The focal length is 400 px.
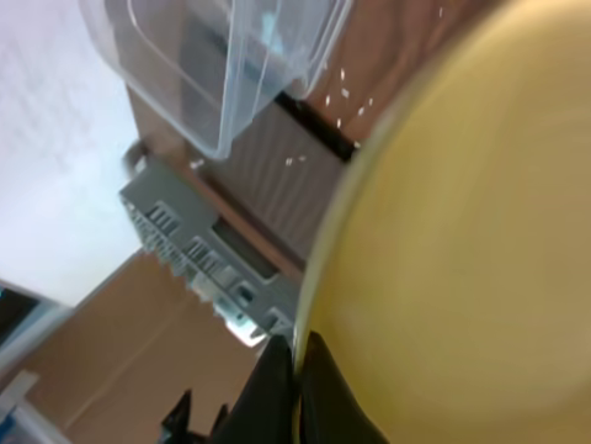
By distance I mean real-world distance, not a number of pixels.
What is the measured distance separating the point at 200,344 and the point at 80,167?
0.709 m

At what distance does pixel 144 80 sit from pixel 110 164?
0.506 m

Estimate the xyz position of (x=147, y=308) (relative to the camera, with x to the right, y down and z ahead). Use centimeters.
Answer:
(-44.3, 25.9, 118.4)

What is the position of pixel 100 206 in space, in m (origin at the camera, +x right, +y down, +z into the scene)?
(-0.408, -0.032, 0.825)

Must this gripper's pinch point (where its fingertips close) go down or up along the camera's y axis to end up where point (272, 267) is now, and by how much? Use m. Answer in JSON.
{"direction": "down", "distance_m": 0.048}

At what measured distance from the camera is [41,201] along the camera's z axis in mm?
647

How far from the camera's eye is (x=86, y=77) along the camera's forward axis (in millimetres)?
530

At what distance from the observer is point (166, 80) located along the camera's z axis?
292mm

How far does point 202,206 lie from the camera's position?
73.8 centimetres

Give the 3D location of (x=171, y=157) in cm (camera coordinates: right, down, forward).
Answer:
(-21.6, -11.3, 69.4)

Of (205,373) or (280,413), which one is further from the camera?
(205,373)

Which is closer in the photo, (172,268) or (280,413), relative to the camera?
(280,413)

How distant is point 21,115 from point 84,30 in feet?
0.433

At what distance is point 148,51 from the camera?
294 mm

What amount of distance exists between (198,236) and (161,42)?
0.454 meters

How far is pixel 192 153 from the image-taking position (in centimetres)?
60.5

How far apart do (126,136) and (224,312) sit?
0.437 meters

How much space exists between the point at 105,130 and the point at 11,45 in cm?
23.9

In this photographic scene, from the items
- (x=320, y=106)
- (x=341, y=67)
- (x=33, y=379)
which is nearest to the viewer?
(x=341, y=67)

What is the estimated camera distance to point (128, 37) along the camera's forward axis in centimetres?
28.9

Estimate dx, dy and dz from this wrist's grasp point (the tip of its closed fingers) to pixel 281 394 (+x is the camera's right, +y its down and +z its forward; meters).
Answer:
(0.000, -0.006, -0.029)

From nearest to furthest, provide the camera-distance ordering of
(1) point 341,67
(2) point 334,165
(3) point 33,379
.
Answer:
(1) point 341,67 → (2) point 334,165 → (3) point 33,379

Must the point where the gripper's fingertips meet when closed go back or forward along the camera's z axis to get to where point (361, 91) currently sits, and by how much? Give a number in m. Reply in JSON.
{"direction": "forward", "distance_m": 0.194}

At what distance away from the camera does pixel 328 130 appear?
0.346 m

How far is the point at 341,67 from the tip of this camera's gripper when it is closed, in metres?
0.241

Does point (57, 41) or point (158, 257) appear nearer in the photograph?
point (57, 41)

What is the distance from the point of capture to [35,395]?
104.3 centimetres
